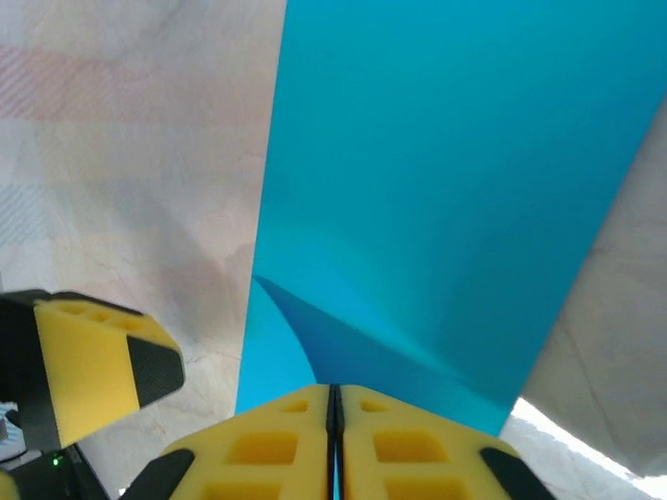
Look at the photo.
Now determine: the spot at [363, 235] or the spot at [553, 470], which is farther from the camera?

the spot at [363, 235]

Give me the range from the camera to the spot at [81, 122].

24.6 cm

how far apart the spot at [631, 97] and the spot at [363, 235]

6.7 cm

Looking at this photo, what's the depth of the spot at [406, 98]?

10.0 cm

Along the viewing direction, how far away is the spot at [634, 205]?

7.4 cm

